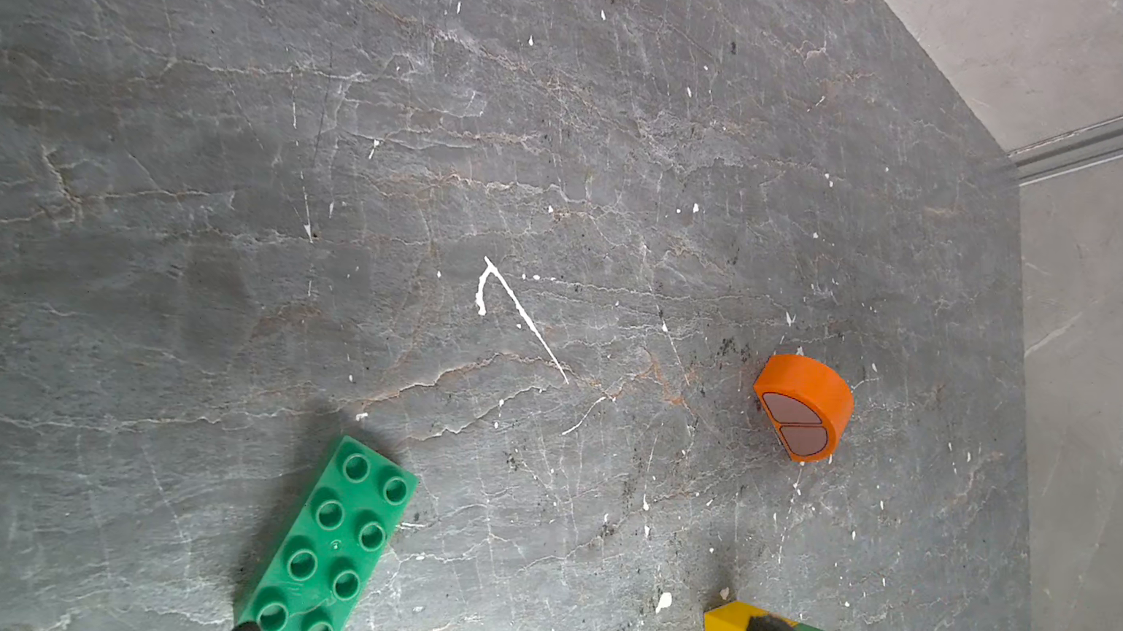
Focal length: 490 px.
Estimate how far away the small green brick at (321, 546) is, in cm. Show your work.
True span ~ 3.1 cm
Opposite edges: (290, 527), (370, 576)
Apparent span = sqrt((370 - 290)**2 + (576 - 527)**2) = 94 px
Distance from the camera = focal length * true span / apparent span = 490 * 3.1 / 94 = 16.2 cm
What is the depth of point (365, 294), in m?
0.194
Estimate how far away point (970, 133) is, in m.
0.570
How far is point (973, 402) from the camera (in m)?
0.519
